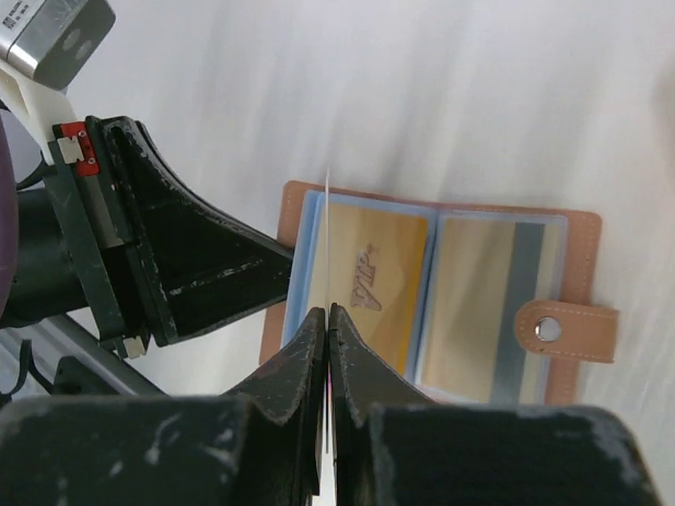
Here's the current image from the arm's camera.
From the camera's viewpoint, the closer of the point at (x=549, y=482) and the point at (x=497, y=292) is the point at (x=549, y=482).
From the camera's viewpoint, the closer of the point at (x=380, y=226) and the point at (x=69, y=187) is the point at (x=69, y=187).
From the camera's viewpoint, the closer of the point at (x=547, y=359) and the point at (x=473, y=26) is the point at (x=547, y=359).
The segment joining the point at (x=497, y=292) and the point at (x=473, y=26) has a length of 14 cm.
Seen from the camera, the point at (x=426, y=306) lies at a depth of 21 cm.
The distance from the point at (x=549, y=482) to the point at (x=547, y=359) is 17 cm.
